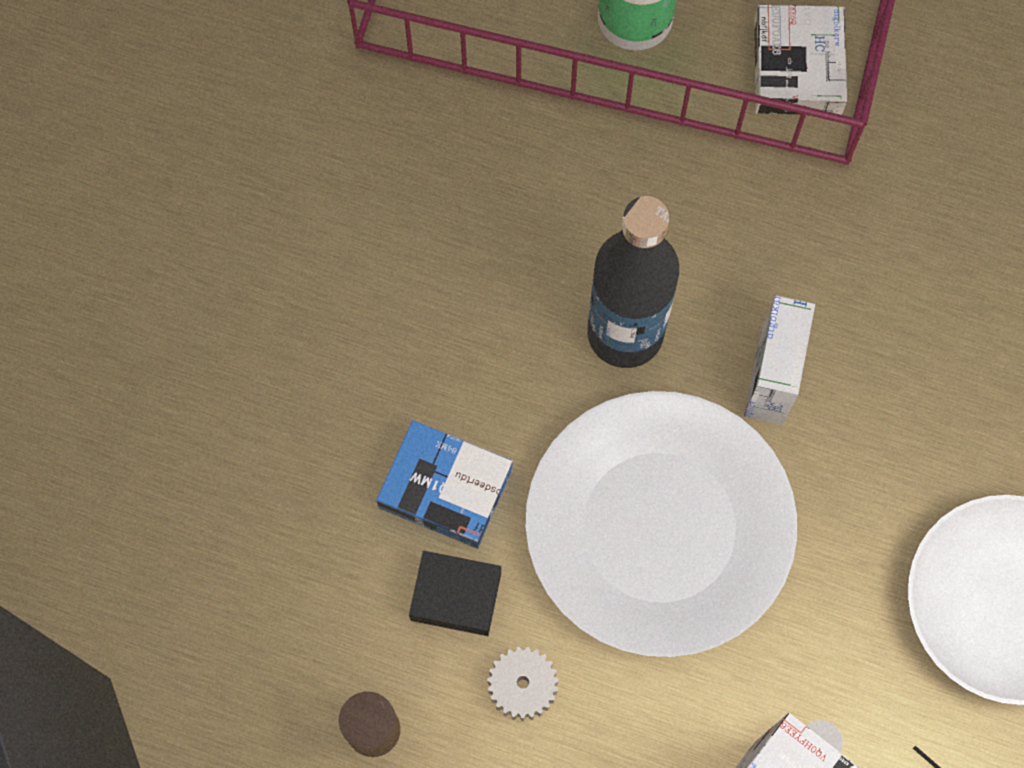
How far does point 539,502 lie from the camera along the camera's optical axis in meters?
1.346

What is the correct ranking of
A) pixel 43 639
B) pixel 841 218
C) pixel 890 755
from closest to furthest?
pixel 43 639 → pixel 890 755 → pixel 841 218

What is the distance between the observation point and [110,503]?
1367 mm

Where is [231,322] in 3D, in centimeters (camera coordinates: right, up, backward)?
(-21.8, 4.8, -141.0)

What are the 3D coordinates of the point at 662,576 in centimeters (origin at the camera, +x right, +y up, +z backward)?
(11.2, -14.3, -134.6)

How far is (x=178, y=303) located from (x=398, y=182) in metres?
0.198

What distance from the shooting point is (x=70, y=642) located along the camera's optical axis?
1.336 meters

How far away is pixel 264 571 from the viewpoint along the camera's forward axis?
4.434 ft

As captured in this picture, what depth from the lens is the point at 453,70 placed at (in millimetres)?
1470

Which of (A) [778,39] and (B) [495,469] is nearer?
(B) [495,469]

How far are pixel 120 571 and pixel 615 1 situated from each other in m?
0.580

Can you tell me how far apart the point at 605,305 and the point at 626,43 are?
28.7 centimetres

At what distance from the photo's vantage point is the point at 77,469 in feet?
4.511

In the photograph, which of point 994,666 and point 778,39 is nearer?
point 994,666

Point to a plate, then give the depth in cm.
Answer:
[661,524], 135.7 cm

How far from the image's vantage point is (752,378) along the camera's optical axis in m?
1.381

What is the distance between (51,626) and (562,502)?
389 mm

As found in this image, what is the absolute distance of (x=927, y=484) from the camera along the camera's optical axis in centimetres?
137.0

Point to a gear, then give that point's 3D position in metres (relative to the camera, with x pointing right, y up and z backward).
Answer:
(516, 672), at (0.003, -0.208, -1.309)
